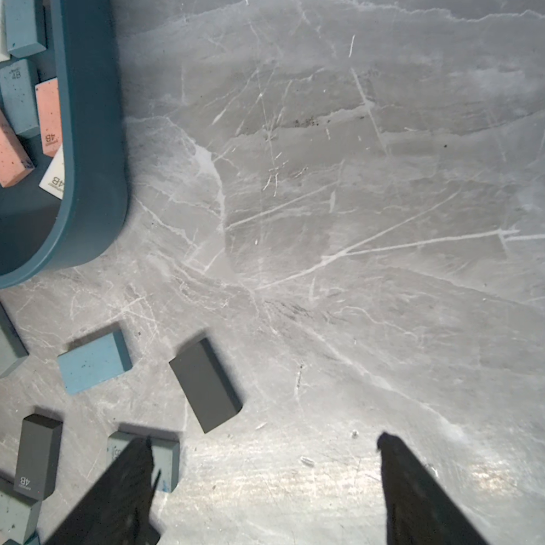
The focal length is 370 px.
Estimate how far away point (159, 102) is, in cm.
23.8
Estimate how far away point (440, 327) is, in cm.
19.5
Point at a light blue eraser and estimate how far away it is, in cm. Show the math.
Pixel: (97, 361)
Opposite edges: (86, 344), (103, 381)
Size in the image = sqrt((103 - 86)**2 + (381 - 344)**2) = 41 px
Physical size ~ 2.4 cm
Distance = focal length * physical size / size in the image = 370 * 2.4 / 41 = 21.7 cm
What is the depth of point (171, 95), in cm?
23.6
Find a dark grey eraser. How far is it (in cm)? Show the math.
Pixel: (42, 429)
Opposite edges: (17, 454), (58, 459)
Size in the image = sqrt((58 - 17)**2 + (459 - 454)**2) = 41 px
Physical size ~ 2.8 cm
Distance = focal length * physical size / size in the image = 370 * 2.8 / 41 = 25.3 cm
